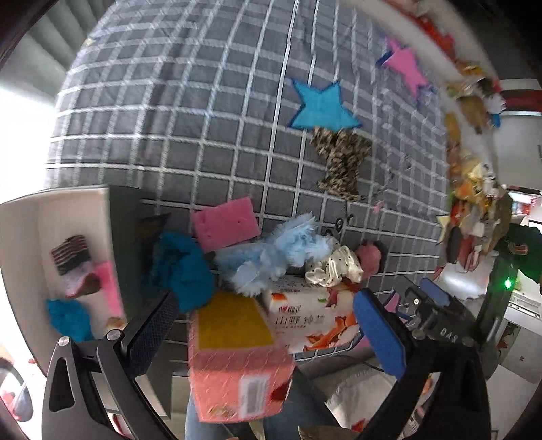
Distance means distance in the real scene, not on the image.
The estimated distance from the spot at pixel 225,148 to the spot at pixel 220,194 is 5.2 cm.
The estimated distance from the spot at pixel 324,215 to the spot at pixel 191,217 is 16.2 cm.
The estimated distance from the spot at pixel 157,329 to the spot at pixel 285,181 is 20.2 cm.
